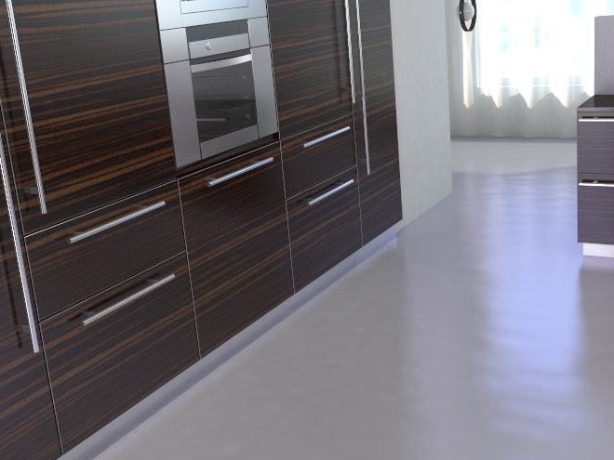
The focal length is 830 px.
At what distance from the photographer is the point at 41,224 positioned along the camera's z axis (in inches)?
108

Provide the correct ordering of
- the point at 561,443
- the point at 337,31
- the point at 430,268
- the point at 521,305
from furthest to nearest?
1. the point at 430,268
2. the point at 337,31
3. the point at 521,305
4. the point at 561,443

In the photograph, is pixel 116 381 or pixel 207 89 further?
pixel 207 89

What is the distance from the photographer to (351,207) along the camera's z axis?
15.4 feet

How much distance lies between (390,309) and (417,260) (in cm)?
76

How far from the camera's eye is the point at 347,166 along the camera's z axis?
4629 millimetres

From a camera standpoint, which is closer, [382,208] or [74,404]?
[74,404]

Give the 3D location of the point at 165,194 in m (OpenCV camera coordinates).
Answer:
(-0.56, -0.14, 3.27)

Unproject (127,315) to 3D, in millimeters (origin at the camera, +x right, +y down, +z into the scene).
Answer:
(-678, 323, 3132)

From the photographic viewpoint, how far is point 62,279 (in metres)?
2.83

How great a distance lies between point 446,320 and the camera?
399cm

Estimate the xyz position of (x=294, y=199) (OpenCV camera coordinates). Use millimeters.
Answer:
(-63, -155, 4145)

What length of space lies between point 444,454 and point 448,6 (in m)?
6.09

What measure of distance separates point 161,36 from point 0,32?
77cm

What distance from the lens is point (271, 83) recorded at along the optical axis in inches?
153

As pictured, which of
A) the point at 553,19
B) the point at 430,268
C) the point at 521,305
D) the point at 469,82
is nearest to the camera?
the point at 521,305

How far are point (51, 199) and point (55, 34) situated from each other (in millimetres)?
549

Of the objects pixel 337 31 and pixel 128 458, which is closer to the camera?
pixel 128 458

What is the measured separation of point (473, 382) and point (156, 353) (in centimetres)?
128

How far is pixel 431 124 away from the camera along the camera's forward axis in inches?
231

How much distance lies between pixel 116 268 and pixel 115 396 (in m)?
0.48

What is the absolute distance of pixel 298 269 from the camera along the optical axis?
4.22 metres

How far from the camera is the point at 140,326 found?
10.5ft
